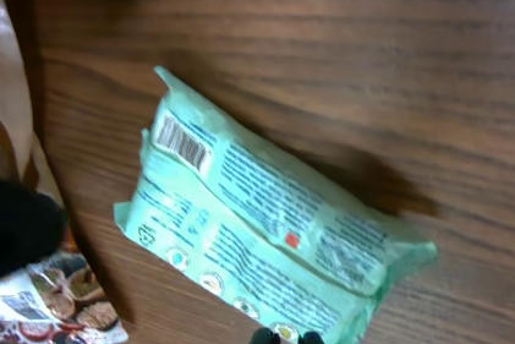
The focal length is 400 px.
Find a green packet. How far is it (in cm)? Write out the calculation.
Location: (252, 224)
Opposite edges: (140, 150), (378, 303)
Span in pixels = √((378 − 140)² + (303 − 150)²) = 283 px
True span ≈ 11.8 cm
Distance from the camera = focal length × true span ÷ span in pixels = 400 × 11.8 ÷ 283 = 16.7 cm
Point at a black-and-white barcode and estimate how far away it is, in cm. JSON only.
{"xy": [22, 302], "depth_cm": 19.9}
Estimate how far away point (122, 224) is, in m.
0.188
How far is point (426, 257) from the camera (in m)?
0.147
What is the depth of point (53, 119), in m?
0.196
